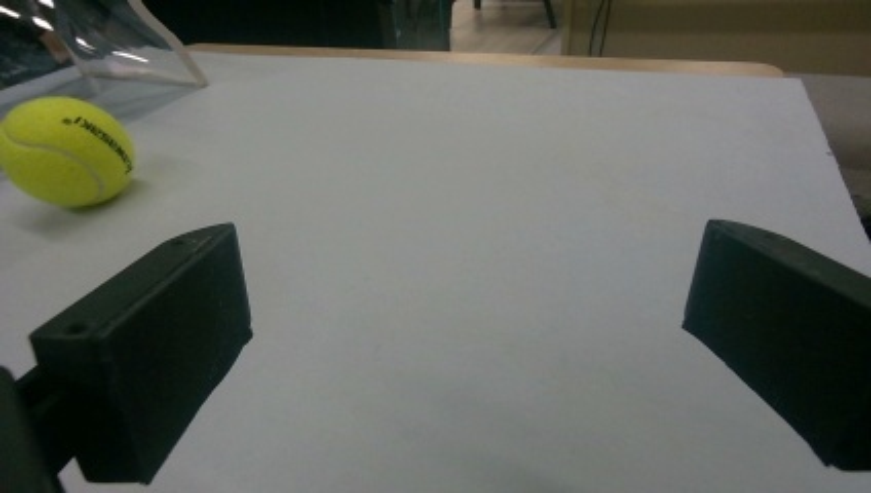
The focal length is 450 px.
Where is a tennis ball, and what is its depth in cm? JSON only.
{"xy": [64, 140], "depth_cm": 24.9}
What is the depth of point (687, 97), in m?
0.330
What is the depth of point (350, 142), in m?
0.324
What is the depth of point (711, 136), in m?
0.284
